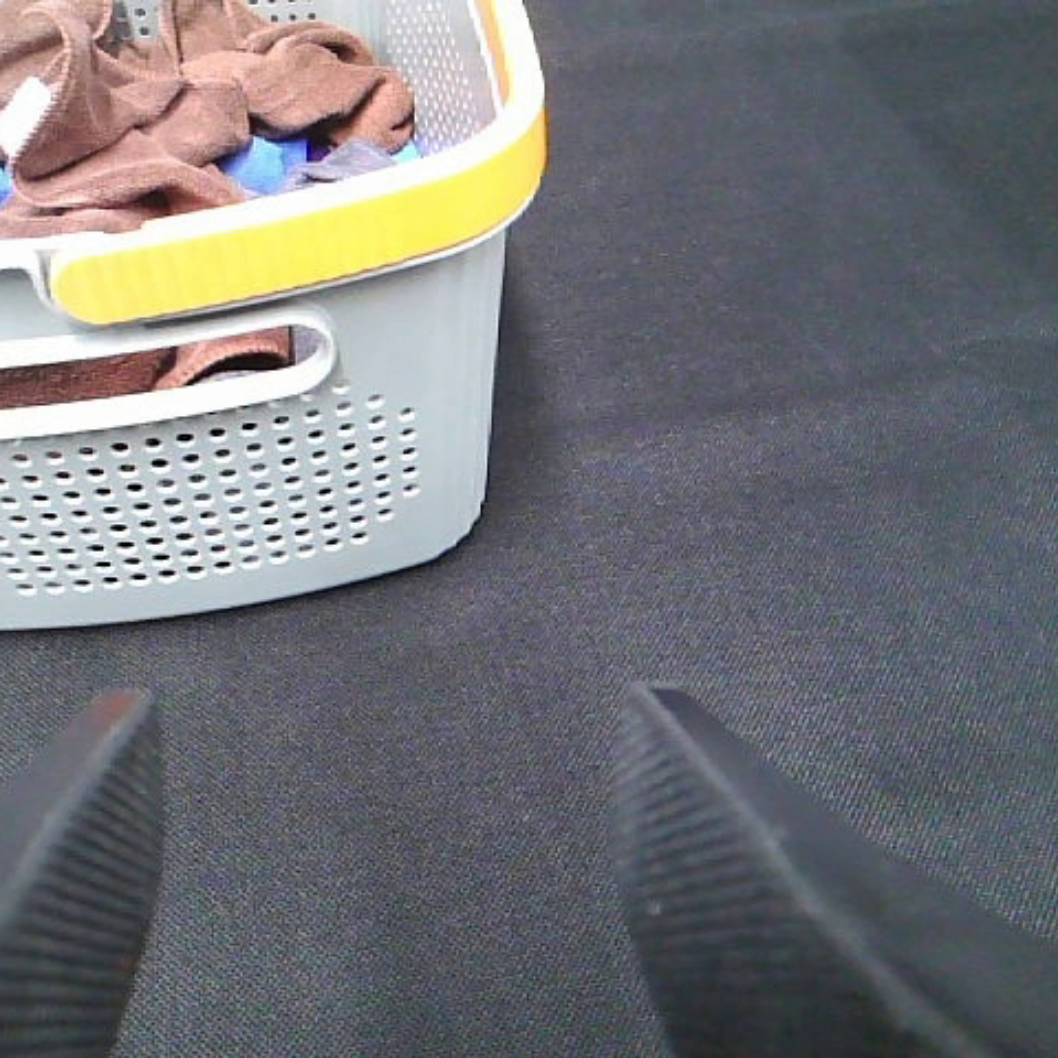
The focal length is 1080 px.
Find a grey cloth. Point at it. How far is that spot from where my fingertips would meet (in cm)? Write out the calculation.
Where the fingertips would meet: at (380, 766), depth ≈ 12.1 cm
Grey cloth: at (358, 155), depth ≈ 51.7 cm
Ahead = object depth − fingertip depth = 51.7 − 12.1 = 39.6 cm
Right of the fingertips ≈ -1.1 cm
Down from the fingertips ≈ -18.6 cm
Total distance = √(ahead² + right² + down²) = √(39.6² + (-1.1)² + (-18.6)²) = 43.8 cm
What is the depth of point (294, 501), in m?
0.373
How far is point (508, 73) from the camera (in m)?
0.319
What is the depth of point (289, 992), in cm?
33.5
